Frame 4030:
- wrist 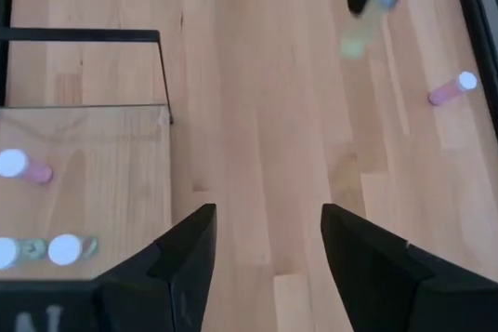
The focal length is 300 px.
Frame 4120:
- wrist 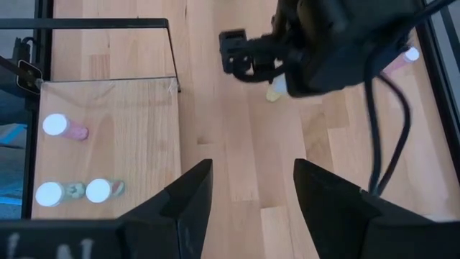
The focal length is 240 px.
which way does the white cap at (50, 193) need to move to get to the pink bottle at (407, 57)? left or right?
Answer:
Right
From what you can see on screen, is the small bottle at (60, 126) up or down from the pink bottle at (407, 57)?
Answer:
Down
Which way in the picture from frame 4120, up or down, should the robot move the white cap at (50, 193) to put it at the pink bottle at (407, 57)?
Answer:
Up
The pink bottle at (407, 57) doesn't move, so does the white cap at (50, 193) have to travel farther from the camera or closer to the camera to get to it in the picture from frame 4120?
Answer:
Farther
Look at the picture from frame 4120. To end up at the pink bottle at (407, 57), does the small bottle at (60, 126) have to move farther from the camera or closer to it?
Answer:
Farther
